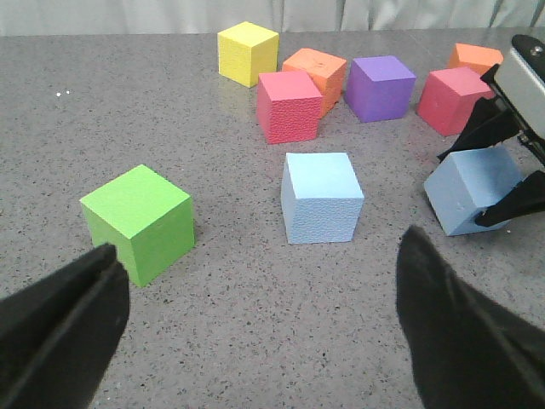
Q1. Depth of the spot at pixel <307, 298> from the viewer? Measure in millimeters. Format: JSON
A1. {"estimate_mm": 343}

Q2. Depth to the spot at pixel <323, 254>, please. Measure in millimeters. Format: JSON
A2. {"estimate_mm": 377}

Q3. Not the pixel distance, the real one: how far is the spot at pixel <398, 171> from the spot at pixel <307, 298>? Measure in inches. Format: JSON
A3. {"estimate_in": 8.0}

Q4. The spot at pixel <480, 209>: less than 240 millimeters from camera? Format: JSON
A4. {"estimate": false}

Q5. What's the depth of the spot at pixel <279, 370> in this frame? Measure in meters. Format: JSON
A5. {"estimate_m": 0.299}

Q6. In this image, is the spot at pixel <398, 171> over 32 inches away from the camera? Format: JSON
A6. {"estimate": false}

